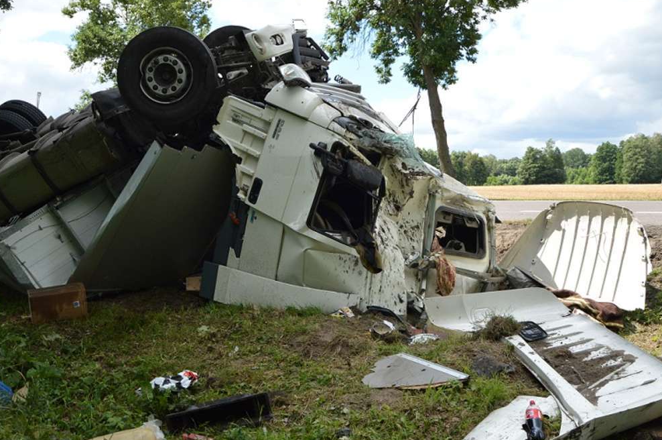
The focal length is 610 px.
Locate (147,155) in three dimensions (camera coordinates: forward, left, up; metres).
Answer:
(5.37, 1.64, 0.57)

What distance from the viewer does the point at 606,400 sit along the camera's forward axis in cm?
353

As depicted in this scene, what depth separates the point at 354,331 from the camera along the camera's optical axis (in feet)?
15.9

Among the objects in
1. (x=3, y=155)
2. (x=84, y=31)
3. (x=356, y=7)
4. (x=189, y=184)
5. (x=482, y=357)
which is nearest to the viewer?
(x=482, y=357)

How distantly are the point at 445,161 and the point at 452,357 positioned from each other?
9.82 metres

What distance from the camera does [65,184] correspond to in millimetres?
6219

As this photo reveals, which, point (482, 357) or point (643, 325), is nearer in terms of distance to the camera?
point (482, 357)

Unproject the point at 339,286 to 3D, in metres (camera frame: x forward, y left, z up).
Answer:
(5.35, -0.07, -0.58)

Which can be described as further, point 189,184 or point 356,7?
point 356,7

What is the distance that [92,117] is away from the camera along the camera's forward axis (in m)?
6.06

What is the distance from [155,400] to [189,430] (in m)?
0.38

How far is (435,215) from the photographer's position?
6423mm

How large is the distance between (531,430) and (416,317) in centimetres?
249

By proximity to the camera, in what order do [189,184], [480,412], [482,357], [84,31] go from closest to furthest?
[480,412]
[482,357]
[189,184]
[84,31]

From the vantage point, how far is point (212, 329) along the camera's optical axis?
5015mm

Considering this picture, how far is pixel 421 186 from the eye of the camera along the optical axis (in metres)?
6.27

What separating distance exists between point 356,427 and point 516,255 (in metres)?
5.19

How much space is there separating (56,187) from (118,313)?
162 cm

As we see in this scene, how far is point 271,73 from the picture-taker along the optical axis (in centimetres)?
615

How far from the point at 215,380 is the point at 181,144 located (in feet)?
9.18

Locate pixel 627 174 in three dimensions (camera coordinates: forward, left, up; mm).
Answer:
(74243, -35636, 5488)

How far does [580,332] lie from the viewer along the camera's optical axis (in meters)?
4.88

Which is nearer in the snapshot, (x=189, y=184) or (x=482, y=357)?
(x=482, y=357)
